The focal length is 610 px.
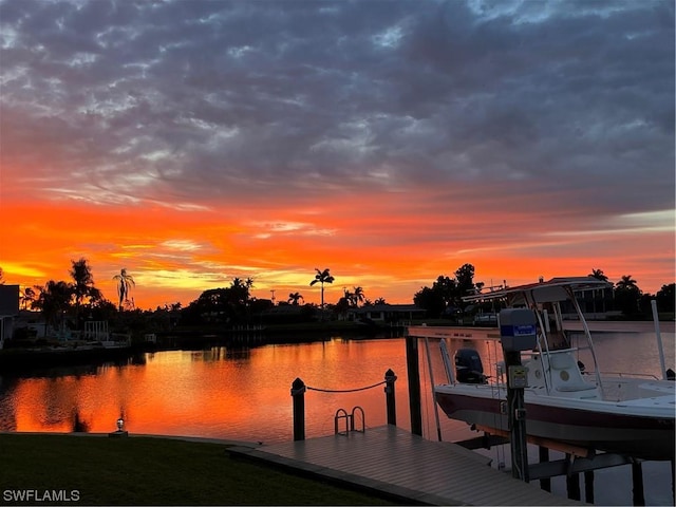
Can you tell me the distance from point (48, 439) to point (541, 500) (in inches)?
418

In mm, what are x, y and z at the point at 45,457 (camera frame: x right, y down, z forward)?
(-5289, 3702, 11031)

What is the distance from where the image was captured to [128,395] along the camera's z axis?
38.5 meters

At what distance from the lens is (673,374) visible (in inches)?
666

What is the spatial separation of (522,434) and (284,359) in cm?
5237

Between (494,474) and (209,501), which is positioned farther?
(494,474)

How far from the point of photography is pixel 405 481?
1139cm

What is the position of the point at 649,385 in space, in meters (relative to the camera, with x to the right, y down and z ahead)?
(7.77, 3.28, 15.21)

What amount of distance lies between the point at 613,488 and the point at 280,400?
19601mm

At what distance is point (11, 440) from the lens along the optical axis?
515 inches

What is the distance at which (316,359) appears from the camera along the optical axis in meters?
62.4

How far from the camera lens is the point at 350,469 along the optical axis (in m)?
12.1

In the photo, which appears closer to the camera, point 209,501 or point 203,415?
point 209,501

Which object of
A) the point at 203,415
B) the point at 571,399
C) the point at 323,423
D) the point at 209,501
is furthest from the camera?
the point at 203,415

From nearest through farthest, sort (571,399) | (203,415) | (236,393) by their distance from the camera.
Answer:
(571,399) → (203,415) → (236,393)

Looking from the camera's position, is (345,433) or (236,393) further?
(236,393)

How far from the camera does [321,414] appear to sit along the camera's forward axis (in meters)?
27.3

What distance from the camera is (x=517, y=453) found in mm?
11875

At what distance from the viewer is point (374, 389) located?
33.9 meters

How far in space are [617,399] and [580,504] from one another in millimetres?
6796

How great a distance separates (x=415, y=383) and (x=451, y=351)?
64.7 m

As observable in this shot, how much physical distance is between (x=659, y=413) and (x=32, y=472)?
11.4m

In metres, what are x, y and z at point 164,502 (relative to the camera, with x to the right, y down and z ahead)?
(-2.52, 3.61, 8.84)
